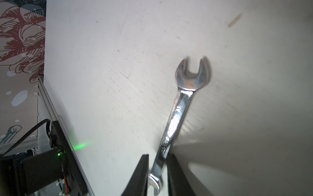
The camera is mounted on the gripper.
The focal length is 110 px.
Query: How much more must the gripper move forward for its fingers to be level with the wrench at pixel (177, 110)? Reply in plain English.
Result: Looking down the gripper's axis, the fingertips are behind the wrench at pixel (177, 110) by 0.8 centimeters.
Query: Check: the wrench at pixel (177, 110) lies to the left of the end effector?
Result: No
